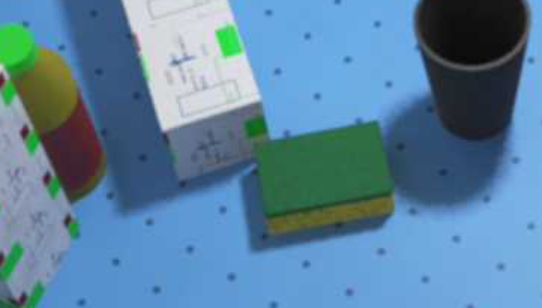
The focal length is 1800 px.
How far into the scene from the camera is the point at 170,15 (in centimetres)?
120.9

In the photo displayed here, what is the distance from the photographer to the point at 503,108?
3.884ft

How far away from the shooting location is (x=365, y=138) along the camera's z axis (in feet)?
3.915

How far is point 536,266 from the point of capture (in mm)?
1169

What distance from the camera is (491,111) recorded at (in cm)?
117.7

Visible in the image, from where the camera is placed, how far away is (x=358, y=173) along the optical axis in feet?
3.877

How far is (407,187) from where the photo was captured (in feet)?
3.962

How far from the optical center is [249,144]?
1.215 meters
